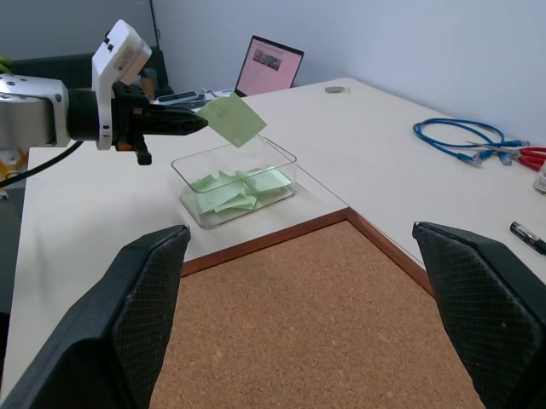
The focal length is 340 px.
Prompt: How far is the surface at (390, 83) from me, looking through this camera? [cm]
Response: It's roughly 87.3 cm from the lens.

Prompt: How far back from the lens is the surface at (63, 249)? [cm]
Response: 39.1 cm.

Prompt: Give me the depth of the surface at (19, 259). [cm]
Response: 38.0 cm.

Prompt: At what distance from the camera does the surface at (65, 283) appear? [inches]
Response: I'd estimate 13.7 in.

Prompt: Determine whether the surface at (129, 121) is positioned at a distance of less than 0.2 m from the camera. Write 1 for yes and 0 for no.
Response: 0

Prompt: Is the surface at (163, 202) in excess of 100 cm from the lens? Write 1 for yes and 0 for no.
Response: 0

